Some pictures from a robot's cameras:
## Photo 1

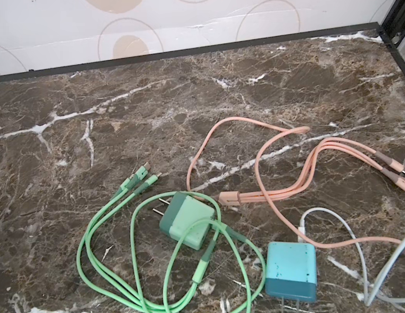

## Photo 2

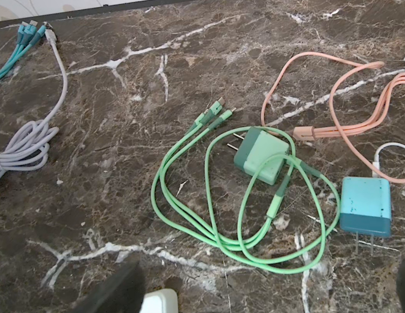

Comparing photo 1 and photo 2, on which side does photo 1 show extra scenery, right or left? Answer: right
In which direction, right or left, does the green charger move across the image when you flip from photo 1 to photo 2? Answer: right
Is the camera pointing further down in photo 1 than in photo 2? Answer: no
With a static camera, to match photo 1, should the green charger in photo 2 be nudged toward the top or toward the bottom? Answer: toward the bottom
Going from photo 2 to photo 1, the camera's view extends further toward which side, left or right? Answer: right
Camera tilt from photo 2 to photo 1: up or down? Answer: up
